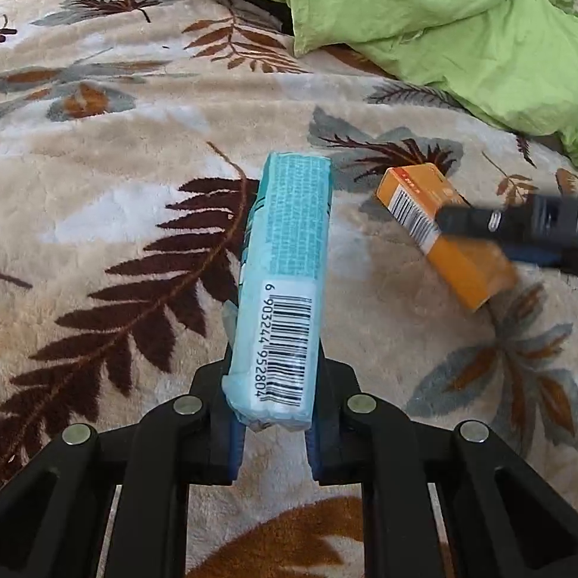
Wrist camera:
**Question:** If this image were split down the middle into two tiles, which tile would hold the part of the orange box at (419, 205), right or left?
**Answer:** right

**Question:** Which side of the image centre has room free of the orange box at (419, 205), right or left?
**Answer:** left

